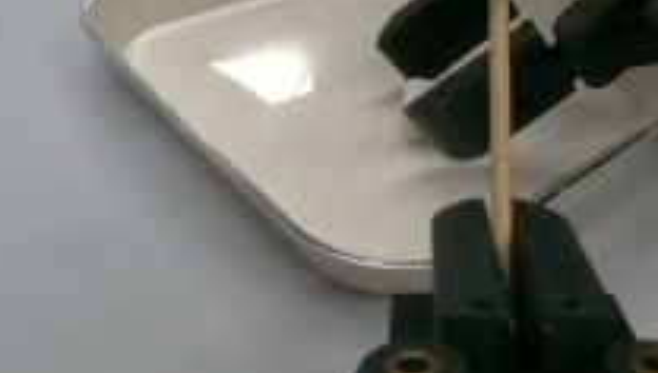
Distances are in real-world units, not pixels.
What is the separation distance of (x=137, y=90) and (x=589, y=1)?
123mm

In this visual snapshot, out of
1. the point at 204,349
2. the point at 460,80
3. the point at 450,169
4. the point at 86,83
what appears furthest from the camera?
the point at 86,83

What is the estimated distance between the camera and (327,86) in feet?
0.727

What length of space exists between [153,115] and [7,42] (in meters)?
0.059

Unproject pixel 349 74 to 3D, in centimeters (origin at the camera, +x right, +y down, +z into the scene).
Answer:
(0.8, -3.7, 22.8)

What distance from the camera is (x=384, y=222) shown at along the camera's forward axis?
180 millimetres

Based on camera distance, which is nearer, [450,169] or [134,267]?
[134,267]

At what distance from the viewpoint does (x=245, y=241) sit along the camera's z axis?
17.5 cm

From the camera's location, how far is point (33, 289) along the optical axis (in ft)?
0.533

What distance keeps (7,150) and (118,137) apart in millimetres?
28

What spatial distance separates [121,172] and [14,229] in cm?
3.0

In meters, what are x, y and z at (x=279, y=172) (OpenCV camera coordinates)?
(-0.013, -0.004, 0.192)

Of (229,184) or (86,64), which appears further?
(86,64)

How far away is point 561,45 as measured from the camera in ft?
0.525

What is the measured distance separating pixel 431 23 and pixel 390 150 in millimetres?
39

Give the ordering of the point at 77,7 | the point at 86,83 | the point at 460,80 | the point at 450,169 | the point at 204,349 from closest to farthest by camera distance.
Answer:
the point at 204,349
the point at 460,80
the point at 450,169
the point at 86,83
the point at 77,7

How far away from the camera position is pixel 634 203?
0.193 metres

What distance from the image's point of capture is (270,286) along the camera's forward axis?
0.543 feet

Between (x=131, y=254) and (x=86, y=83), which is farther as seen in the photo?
(x=86, y=83)

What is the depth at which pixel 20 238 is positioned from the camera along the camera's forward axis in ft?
0.568

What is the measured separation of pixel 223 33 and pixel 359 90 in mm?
53

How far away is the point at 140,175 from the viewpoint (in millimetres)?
192

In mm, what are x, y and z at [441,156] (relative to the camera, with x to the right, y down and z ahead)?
(33, -9, 199)
